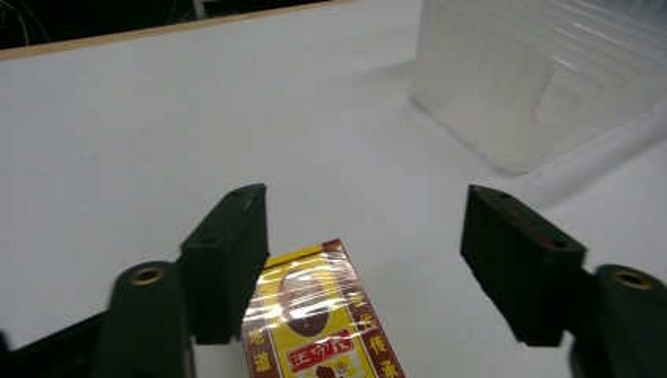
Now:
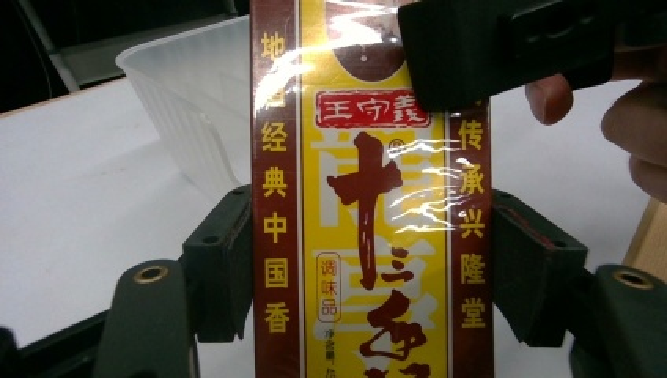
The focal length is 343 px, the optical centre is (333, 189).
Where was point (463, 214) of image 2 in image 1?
out of view
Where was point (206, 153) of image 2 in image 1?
[503, 86]
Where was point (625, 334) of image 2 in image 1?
on the gripper
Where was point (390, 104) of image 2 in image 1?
moved
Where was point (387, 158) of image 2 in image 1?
out of view
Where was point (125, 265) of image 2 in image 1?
[387, 164]
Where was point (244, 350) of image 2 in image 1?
hidden
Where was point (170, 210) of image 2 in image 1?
[410, 129]
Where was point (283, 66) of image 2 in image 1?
out of view
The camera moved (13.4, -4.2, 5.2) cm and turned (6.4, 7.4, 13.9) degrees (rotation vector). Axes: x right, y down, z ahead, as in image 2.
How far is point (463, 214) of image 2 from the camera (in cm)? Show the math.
Same point in image 1: out of view, so can't triangulate
Depth: about 8.2 cm
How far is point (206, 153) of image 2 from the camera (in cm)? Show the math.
Same point in image 1: (503, 86)
Lens distortion: small
Corrected for the turn = (503, 86) rotated by (-6.4, -7.4, -13.9) degrees = (425, 101)
Disparity in x = 425 - 206 = 219 px
Pixels from centre = 425 - 333 = 92 px
Depth = (focal length * move right - pixels from centre * move ahead) / disparity = (343 * 13.4 - 92 * 5.2) / 219 = (4596.2 - 478.4) / 219 = 4117.8 / 219 = 18.8 cm
